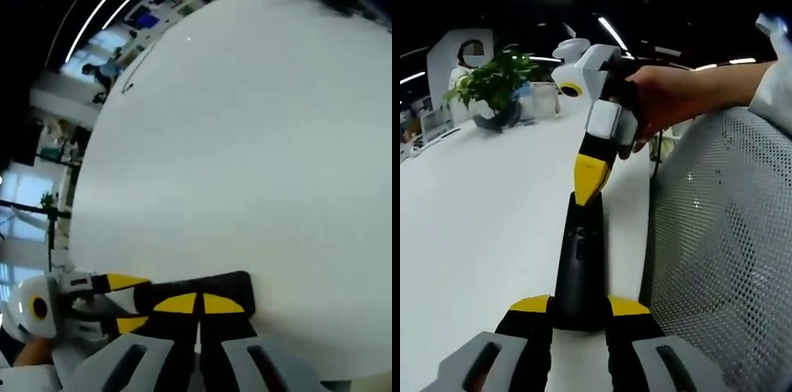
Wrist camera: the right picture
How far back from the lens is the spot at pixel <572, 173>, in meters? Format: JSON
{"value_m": 0.266}

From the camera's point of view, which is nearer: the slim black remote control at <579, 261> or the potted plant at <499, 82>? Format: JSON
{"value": "slim black remote control"}

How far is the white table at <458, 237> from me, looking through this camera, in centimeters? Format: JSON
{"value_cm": 15.8}

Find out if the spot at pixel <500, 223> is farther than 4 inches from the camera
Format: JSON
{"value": true}

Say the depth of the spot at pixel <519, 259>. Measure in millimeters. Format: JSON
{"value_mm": 147}

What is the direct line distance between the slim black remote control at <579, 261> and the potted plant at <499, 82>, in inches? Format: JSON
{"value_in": 24.7}

